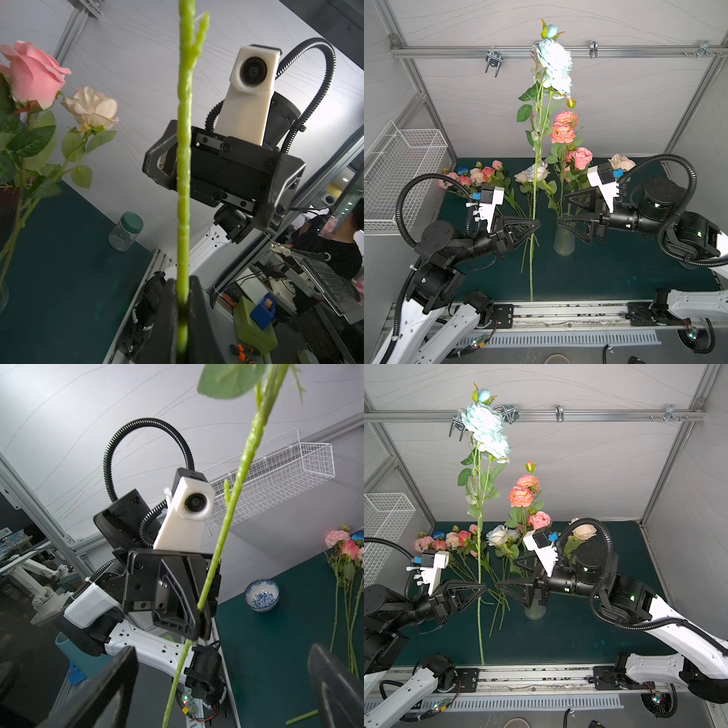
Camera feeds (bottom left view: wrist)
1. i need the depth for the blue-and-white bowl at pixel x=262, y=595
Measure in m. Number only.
0.687
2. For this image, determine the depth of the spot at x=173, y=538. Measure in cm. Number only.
21.8
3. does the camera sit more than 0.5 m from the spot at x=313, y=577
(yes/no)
yes
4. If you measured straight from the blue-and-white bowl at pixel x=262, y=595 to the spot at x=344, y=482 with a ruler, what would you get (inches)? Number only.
19.3
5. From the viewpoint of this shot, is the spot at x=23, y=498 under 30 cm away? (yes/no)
no
